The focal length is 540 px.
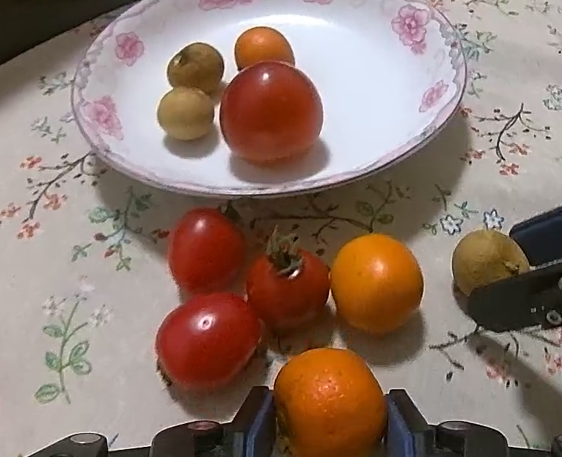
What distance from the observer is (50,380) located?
0.580 feet

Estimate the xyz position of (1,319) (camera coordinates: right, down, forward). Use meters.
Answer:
(-0.112, 0.034, 0.192)

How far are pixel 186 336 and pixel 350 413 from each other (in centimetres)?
5.6

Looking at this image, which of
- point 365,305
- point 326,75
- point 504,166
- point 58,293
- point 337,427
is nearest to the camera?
point 337,427

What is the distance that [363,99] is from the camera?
246 mm

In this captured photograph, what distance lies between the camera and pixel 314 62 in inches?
10.39

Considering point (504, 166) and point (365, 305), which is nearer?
point (365, 305)

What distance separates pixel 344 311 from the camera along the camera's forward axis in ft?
0.554

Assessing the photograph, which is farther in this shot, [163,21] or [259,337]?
[163,21]

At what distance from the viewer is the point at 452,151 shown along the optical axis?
9.12 inches

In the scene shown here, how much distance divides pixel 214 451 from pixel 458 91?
0.168 meters

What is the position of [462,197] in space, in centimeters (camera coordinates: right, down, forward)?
(7.5, -1.4, 21.4)

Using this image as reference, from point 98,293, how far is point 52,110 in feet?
0.412

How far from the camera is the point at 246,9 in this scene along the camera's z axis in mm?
288

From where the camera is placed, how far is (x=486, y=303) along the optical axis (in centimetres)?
16.1

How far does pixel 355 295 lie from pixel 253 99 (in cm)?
8.4

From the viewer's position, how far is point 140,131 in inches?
9.29
